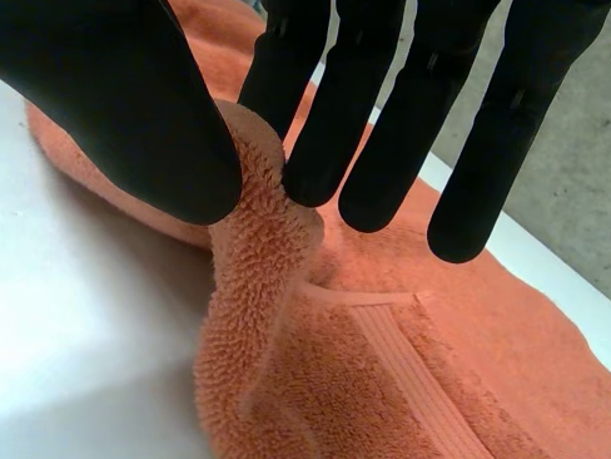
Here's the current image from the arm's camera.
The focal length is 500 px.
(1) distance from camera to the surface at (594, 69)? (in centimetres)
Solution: 57.7
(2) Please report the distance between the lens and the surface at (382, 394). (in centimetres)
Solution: 20.8
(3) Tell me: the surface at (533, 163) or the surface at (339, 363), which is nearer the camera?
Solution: surface at (339, 363)
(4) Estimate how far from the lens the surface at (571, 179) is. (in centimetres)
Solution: 59.5
